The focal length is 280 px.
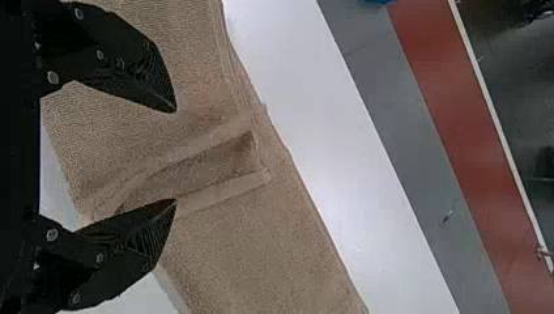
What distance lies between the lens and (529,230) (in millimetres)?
2493

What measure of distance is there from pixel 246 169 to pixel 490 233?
255.2 cm

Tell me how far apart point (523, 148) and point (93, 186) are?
3.451m

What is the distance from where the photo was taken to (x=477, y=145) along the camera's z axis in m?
2.200

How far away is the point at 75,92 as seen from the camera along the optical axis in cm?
21.2

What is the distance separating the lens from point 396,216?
1.358 ft

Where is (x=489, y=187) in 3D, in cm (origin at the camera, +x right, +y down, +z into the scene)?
(167.7, 25.2, 221.5)

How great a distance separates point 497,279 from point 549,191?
4.660ft

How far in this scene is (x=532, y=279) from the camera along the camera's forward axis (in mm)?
2397

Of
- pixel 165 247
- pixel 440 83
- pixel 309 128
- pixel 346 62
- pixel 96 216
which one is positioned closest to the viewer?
pixel 96 216

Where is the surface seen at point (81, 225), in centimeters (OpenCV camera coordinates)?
(-15.5, 5.5, 22.2)

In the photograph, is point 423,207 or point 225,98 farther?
point 423,207

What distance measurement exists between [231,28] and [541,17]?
4.415 m

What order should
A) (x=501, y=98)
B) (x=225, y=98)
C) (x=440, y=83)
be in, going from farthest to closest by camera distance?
(x=501, y=98) > (x=440, y=83) > (x=225, y=98)

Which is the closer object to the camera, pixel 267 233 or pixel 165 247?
pixel 165 247

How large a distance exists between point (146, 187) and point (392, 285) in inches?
13.73

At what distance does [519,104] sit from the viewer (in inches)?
107.15

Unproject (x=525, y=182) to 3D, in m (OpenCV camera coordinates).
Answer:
(2.287, 0.245, 2.575)

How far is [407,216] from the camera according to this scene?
42.5cm

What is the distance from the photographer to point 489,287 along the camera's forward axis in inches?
80.14

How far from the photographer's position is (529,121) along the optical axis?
2808 millimetres

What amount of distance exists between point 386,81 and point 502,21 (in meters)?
2.086

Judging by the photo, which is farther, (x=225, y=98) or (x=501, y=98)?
(x=501, y=98)
